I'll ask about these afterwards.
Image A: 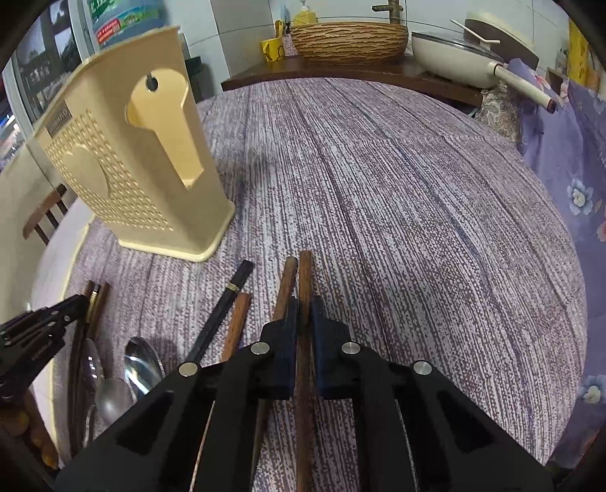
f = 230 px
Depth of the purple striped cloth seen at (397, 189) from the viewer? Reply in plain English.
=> Estimated at 185 mm.
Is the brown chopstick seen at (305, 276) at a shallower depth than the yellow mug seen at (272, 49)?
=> Yes.
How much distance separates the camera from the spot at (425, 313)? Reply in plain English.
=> That's 121 mm.
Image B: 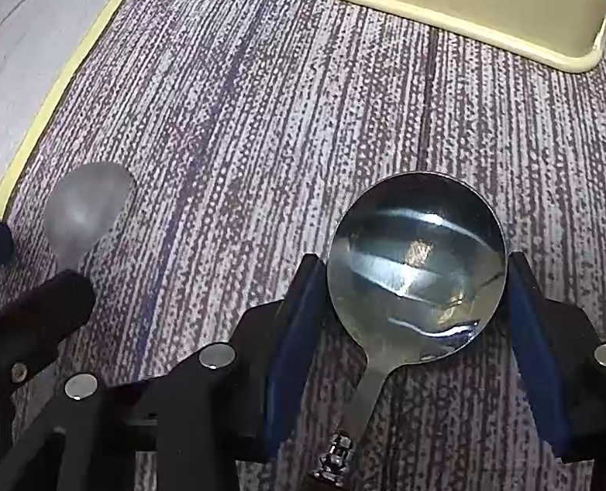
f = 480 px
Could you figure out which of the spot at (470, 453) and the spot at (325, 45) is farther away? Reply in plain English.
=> The spot at (325, 45) is deeper.
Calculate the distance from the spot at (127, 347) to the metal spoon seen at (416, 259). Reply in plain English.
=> I get 91 mm.
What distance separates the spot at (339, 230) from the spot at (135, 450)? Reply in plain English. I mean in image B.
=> Around 73 mm, point to point.
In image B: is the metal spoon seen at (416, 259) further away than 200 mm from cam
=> No.
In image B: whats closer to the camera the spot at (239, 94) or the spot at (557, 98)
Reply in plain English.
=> The spot at (557, 98) is closer.
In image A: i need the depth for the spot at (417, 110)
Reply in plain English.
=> Estimated at 287 mm.
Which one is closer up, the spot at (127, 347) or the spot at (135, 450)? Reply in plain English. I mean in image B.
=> the spot at (135, 450)
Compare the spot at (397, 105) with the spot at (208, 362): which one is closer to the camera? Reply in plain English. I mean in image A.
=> The spot at (208, 362) is nearer.
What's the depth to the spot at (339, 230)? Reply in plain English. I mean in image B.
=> 122 mm.
